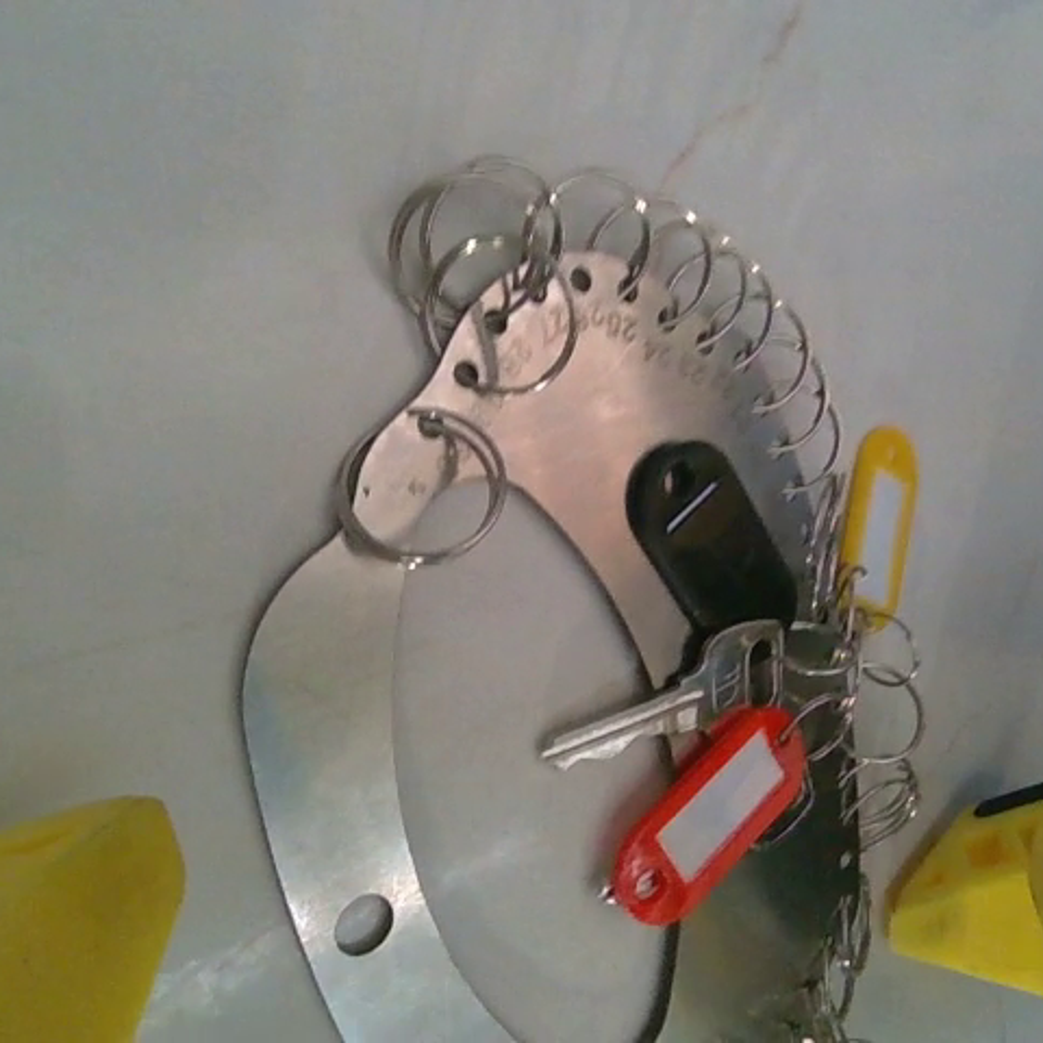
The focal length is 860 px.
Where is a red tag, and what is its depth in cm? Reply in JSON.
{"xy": [735, 787], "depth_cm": 16.4}
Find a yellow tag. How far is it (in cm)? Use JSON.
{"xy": [885, 466], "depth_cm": 20.1}
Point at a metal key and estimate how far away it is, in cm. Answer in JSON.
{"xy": [715, 685], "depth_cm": 16.3}
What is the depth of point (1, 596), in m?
0.098
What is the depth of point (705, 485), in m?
0.158
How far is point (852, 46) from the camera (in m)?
0.186
